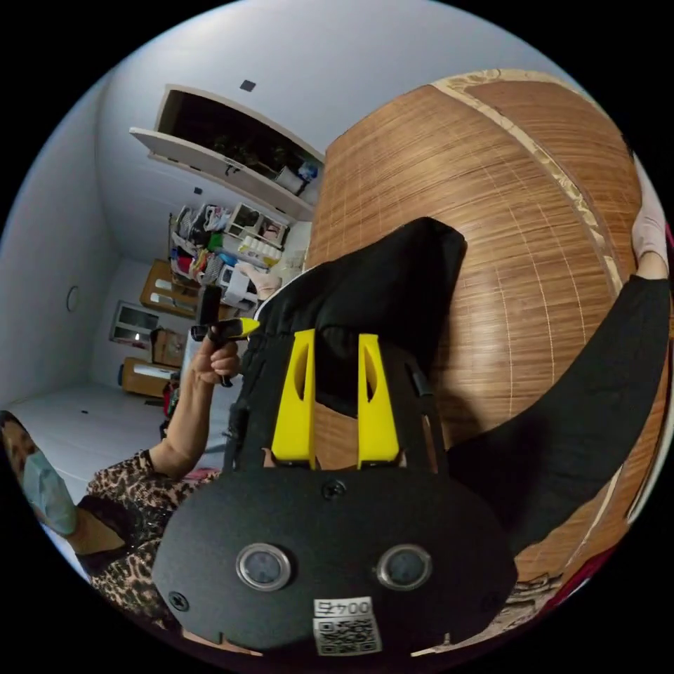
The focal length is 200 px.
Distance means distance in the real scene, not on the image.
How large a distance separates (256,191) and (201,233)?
3.185 ft

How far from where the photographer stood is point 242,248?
2.267 meters

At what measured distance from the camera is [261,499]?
0.042 meters

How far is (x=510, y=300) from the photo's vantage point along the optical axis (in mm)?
252

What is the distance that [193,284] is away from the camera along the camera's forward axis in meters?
3.401

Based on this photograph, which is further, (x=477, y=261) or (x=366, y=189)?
(x=366, y=189)

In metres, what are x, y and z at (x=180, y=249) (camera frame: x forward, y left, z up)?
(2.306, 2.521, 1.479)

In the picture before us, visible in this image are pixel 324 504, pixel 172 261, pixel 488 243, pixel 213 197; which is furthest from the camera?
pixel 172 261

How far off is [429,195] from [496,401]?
19.40 inches

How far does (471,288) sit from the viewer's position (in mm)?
306

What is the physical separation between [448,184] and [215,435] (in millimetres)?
1728

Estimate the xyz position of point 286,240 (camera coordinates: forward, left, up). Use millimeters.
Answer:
(2540, 770, 1466)

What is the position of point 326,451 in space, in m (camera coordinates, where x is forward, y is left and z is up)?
(0.475, 0.037, -0.281)

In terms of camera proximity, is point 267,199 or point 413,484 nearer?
point 413,484

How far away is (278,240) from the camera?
8.067 feet

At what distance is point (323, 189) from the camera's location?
2.565ft

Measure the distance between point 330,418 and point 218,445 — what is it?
1174 mm

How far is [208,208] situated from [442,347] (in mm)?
3118

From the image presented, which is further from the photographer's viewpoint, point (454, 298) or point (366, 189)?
point (366, 189)

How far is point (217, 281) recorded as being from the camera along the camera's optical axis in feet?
7.552

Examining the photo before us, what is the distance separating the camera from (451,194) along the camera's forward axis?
349mm

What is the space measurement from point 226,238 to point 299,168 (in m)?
1.652

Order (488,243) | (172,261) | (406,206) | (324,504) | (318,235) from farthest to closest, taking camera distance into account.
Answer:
(172,261) → (318,235) → (406,206) → (488,243) → (324,504)
